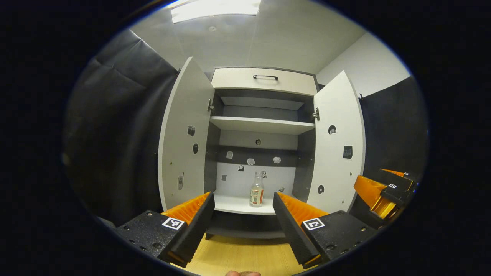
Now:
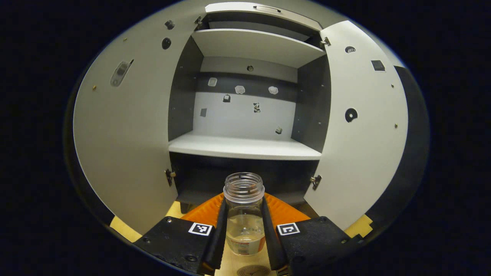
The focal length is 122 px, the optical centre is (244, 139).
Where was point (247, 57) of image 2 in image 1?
[255, 131]
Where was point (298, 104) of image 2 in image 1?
[297, 168]
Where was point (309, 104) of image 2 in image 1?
[302, 171]
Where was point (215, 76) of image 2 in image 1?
[231, 150]
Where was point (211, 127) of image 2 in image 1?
[230, 189]
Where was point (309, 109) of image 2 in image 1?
[303, 175]
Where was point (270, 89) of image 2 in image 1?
[274, 159]
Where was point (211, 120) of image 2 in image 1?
[230, 184]
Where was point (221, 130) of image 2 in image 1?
[237, 191]
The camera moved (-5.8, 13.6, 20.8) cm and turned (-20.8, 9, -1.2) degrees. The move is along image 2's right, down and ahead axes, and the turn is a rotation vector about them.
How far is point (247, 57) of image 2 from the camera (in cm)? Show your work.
Match in image 1: (255, 131)
Lens distortion: too large to triangulate
Estimated depth ≈ 46.0 cm
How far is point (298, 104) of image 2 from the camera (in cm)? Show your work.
Match in image 1: (297, 168)
Lens distortion: too large to triangulate
Estimated depth ≈ 52.1 cm
